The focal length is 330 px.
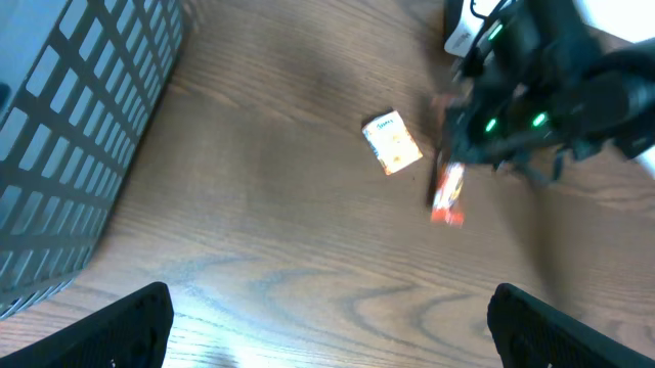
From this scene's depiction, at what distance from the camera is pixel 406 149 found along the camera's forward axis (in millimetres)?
463

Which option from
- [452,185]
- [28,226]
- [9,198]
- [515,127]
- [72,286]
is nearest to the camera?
[9,198]

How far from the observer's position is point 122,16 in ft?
0.744

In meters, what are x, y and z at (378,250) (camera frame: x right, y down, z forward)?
(0.064, 0.089, 0.442)

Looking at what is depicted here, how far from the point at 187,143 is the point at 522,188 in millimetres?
493

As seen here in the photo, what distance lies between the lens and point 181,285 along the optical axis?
378mm

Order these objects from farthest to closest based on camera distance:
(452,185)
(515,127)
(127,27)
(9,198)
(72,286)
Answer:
1. (452,185)
2. (72,286)
3. (515,127)
4. (127,27)
5. (9,198)

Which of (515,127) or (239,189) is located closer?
(515,127)

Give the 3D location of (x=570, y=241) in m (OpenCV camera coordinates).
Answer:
(0.382, 0.092, 0.522)

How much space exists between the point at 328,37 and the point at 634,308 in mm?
644

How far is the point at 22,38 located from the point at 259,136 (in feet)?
0.917

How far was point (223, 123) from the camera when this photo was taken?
424 mm

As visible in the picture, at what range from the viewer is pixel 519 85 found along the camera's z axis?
0.286m

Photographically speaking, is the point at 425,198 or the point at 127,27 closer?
the point at 127,27

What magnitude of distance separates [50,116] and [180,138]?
0.225m

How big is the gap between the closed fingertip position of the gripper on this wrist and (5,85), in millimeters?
178

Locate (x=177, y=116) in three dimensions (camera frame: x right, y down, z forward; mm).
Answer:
(-189, -85, 411)

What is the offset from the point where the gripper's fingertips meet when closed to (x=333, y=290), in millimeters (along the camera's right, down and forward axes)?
(5, 101, 323)

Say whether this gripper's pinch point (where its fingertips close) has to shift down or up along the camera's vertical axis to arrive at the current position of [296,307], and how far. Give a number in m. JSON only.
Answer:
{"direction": "down", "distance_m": 0.116}

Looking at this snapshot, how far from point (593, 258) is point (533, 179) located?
0.523 feet

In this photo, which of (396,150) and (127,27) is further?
(396,150)

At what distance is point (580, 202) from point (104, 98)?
658 mm

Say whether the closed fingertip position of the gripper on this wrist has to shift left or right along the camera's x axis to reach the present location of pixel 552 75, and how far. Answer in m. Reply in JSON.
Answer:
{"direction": "right", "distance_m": 0.170}

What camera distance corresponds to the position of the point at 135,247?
373 millimetres

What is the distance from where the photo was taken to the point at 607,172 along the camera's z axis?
56.9 cm

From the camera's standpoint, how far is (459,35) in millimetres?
489

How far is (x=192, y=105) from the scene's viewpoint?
418 mm
